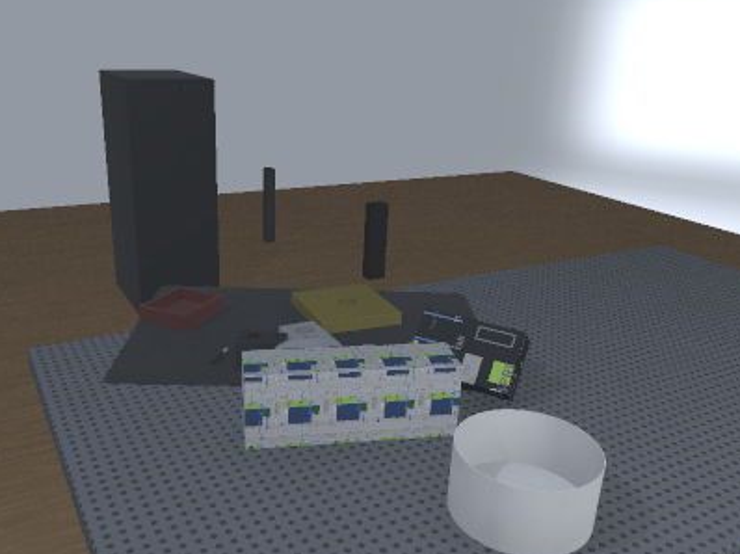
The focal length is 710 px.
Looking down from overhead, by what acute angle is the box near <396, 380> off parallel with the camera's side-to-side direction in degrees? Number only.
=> 12
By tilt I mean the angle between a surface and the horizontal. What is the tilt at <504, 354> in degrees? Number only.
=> 53
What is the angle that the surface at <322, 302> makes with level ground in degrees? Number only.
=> 0
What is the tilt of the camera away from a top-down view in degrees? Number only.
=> 71
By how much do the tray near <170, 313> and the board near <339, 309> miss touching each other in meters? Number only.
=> 0.11
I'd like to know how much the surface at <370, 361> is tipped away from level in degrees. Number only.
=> 1
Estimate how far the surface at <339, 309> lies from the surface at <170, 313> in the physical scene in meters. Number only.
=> 0.25
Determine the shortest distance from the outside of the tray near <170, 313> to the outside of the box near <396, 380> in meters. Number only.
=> 0.26
